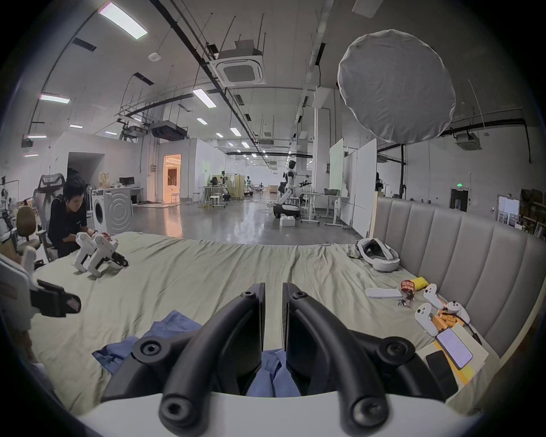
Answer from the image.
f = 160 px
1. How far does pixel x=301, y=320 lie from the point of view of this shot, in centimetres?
Approximately 6.9 centimetres.
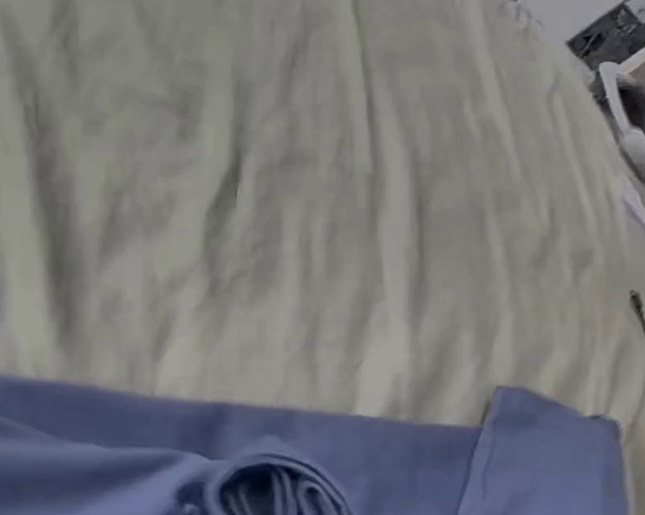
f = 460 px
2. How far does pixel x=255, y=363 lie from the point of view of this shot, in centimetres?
Approximately 19.0 centimetres.
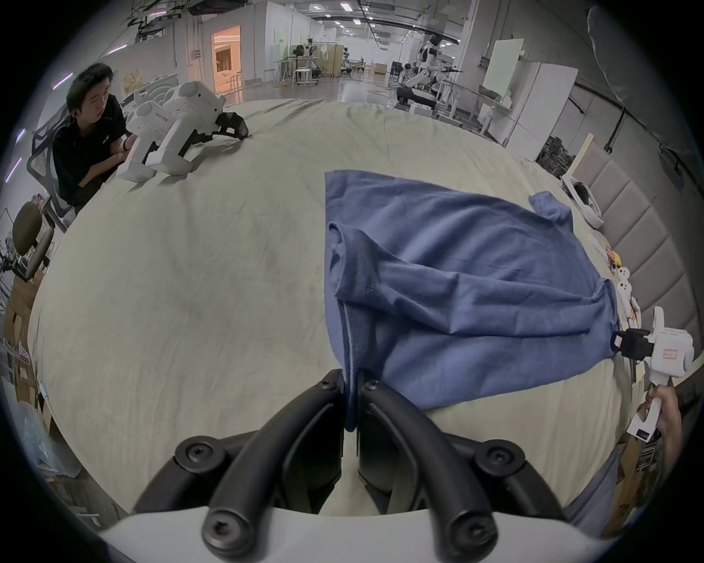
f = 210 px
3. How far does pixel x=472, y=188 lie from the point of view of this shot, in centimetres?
Approximately 32.5 centimetres.
